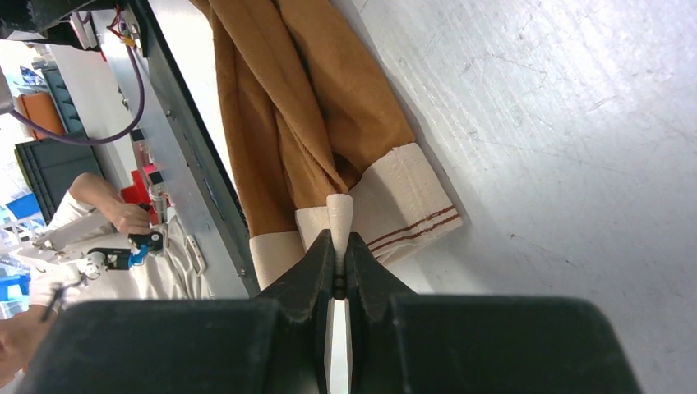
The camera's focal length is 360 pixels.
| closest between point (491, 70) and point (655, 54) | point (655, 54) |
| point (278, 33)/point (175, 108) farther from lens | point (175, 108) |
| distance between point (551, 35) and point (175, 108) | 48.5 cm |
